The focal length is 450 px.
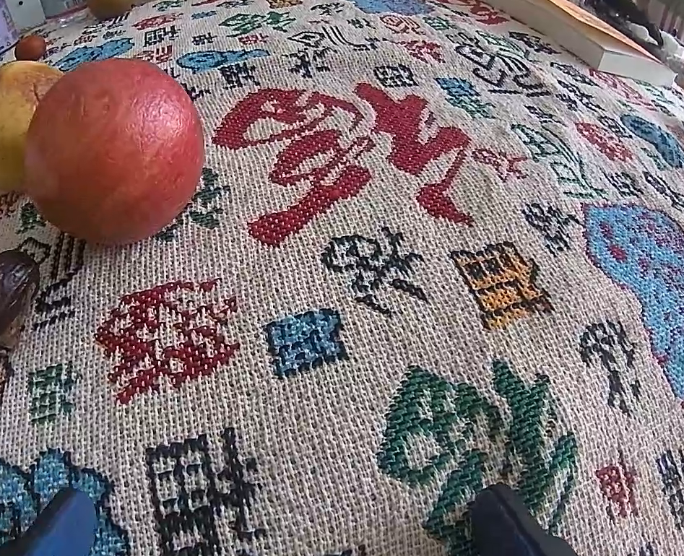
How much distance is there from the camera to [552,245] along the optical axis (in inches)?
6.68

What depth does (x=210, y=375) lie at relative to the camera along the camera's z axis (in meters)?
0.12

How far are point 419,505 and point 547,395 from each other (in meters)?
0.05

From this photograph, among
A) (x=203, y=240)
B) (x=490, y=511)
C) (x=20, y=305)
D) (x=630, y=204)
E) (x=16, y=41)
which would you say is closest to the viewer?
(x=490, y=511)

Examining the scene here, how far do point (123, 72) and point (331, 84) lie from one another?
141 mm

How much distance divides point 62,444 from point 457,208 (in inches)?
6.51

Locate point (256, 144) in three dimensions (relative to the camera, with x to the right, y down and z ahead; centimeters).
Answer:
(-3.8, -6.3, 19.8)

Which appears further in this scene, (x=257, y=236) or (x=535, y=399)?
(x=257, y=236)

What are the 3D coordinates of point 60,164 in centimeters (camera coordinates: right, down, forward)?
(-8.2, -3.9, 11.2)

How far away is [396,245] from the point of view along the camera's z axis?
6.33 inches

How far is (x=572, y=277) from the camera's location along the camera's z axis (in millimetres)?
157

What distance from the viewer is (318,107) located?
22.1cm

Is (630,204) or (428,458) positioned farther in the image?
(630,204)

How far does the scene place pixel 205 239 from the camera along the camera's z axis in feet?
0.52

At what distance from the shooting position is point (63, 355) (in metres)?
0.12

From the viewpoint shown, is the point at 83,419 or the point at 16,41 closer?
the point at 83,419

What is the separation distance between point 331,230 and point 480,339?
6.6 cm

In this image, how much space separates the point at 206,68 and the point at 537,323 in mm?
244

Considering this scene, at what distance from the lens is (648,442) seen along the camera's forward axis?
0.385 ft

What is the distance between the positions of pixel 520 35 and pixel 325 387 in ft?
1.25

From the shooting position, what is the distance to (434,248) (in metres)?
0.16

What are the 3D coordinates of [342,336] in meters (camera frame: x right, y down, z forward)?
(0.000, 0.018, 0.135)

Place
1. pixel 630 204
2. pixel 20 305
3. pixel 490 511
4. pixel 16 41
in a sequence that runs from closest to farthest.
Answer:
pixel 490 511 → pixel 20 305 → pixel 630 204 → pixel 16 41
